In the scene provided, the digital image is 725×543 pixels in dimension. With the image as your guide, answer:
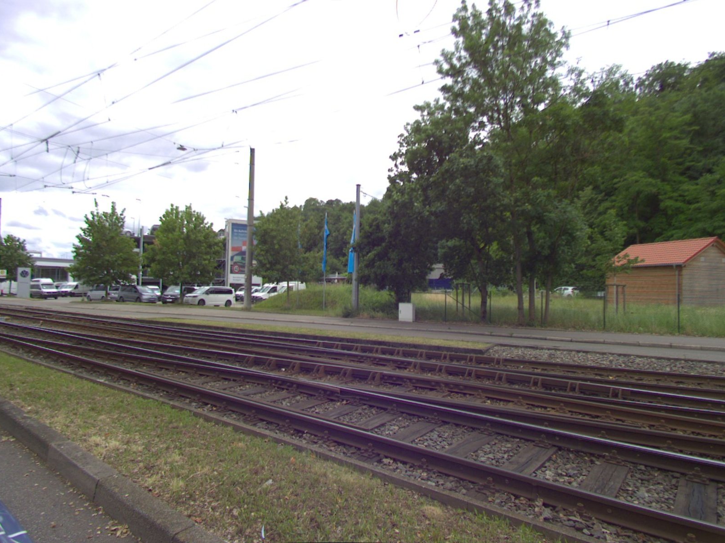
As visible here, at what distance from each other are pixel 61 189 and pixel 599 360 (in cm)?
2166

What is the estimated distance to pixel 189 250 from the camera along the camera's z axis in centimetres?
3612

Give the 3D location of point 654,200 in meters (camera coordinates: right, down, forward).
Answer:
(33.07, -7.91, 53.24)

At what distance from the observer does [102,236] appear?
45.1 metres

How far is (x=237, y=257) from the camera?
64207 millimetres

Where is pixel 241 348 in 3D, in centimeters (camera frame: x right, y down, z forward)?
(-328, 203, 1212)

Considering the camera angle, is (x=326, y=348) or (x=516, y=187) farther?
(x=516, y=187)

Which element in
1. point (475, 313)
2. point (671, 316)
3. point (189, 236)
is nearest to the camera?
point (671, 316)

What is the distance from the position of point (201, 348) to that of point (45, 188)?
43.8 feet

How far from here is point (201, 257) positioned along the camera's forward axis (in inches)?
1416

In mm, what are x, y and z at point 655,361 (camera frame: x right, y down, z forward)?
(6347, 1901, 10165)

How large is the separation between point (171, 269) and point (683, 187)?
172 ft

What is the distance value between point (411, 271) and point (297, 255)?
8351 mm

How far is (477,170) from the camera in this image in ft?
58.9

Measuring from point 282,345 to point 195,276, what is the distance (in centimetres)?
2728

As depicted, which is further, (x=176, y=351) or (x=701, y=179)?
(x=701, y=179)

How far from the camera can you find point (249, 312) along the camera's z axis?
30.8m

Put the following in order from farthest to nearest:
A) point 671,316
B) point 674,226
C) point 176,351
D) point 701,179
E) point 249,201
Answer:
1. point 674,226
2. point 701,179
3. point 249,201
4. point 671,316
5. point 176,351

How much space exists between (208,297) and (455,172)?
95.3 ft

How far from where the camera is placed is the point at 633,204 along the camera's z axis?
51.8 m

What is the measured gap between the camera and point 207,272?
35.8 meters

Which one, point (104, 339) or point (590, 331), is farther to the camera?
point (590, 331)

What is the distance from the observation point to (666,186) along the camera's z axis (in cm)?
5072
